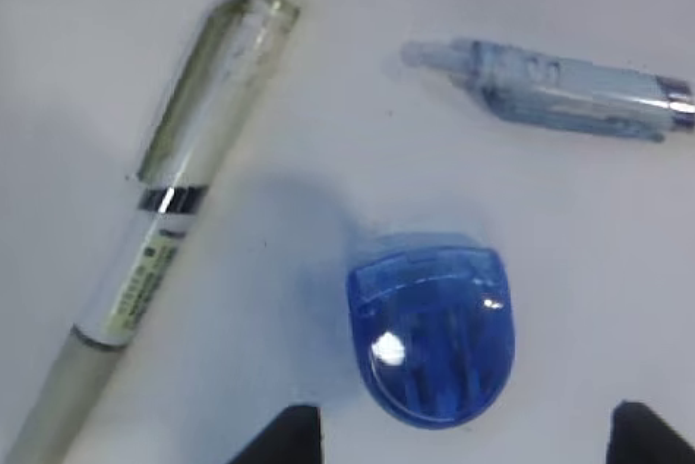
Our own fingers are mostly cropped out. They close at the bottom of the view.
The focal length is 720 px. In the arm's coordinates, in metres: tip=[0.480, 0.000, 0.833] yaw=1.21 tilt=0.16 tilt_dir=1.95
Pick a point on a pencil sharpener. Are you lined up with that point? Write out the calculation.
Pencil sharpener: at (430, 327)
Going straight down, the gripper lands at: (441, 359)
Gap right in the image: about -0.002 m
Gap up in the image: about 0.008 m
Image right, in the arm's axes = (cos(yaw), sin(yaw)) = (cos(1.21), sin(1.21)) = (0.353, 0.936)
Image up, in the arm's axes = (-sin(yaw), cos(yaw)) = (-0.936, 0.353)
Move = gap right * image right + gap up * image up = -0.002 * (0.353, 0.936) + 0.008 * (-0.936, 0.353) = (-0.008, 0.001) m
New position = tip + move = (0.480, 0.000) + (-0.008, 0.001) = (0.472, 0.001) m
Distance to move = sqrt((-0.008)^2 + 0.001^2) = 0.008 m
Lined up (within 0.02 m)? 0.008 < 0.02, so yes
